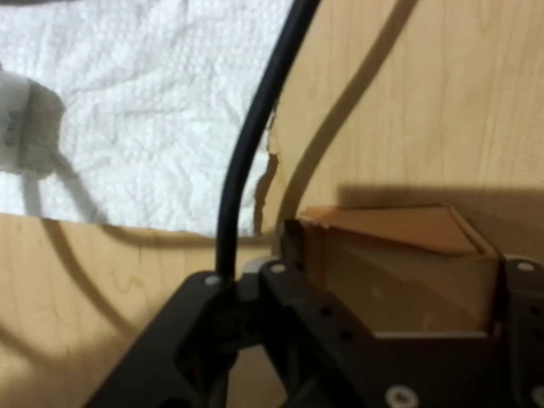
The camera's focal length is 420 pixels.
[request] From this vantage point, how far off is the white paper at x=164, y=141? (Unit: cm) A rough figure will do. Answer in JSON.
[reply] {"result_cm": 16}
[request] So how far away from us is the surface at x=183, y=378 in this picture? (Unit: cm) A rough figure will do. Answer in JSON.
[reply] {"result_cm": 9}
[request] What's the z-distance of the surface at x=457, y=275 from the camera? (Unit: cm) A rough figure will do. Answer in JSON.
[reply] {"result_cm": 13}
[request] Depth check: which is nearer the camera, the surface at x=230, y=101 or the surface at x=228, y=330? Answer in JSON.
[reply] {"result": "surface at x=228, y=330"}
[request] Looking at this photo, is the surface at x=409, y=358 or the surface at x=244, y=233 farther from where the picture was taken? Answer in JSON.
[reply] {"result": "surface at x=244, y=233"}
